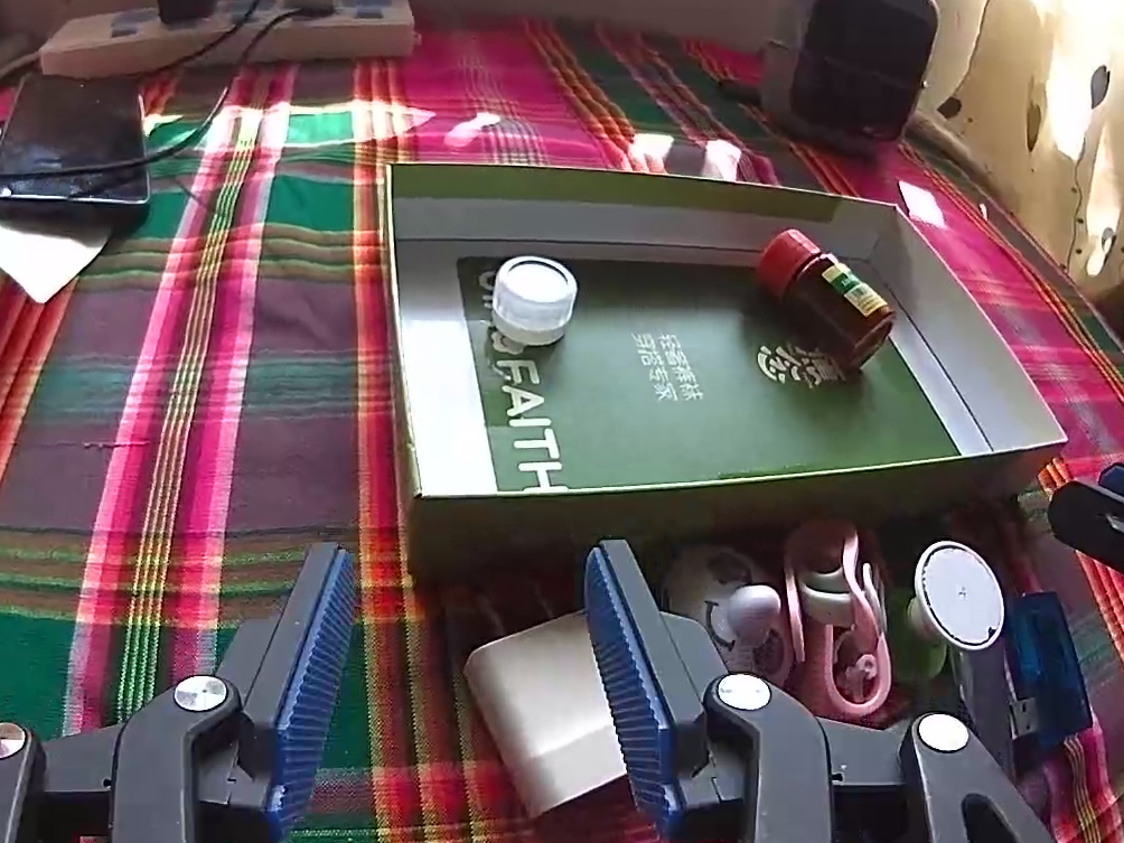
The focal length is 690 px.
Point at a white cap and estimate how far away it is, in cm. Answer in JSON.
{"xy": [536, 291], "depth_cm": 22.7}
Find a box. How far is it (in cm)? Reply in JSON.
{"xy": [680, 412], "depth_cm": 22.0}
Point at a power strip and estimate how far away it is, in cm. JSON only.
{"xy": [127, 43], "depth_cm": 36.9}
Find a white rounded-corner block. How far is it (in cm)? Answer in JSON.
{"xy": [536, 685], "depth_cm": 13.7}
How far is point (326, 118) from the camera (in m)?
0.344
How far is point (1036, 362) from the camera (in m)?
0.275
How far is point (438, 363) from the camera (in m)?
0.224
